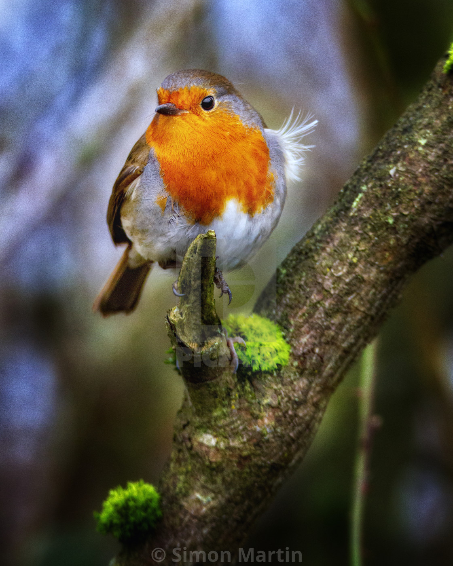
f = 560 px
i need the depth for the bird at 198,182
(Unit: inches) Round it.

8 inches

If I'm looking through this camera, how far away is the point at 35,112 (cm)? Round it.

28 centimeters

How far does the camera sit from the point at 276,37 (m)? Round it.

0.31 meters

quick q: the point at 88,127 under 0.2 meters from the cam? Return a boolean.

False

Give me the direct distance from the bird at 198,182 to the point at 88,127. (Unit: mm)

107 millimeters

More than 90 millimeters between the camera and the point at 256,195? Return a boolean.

True

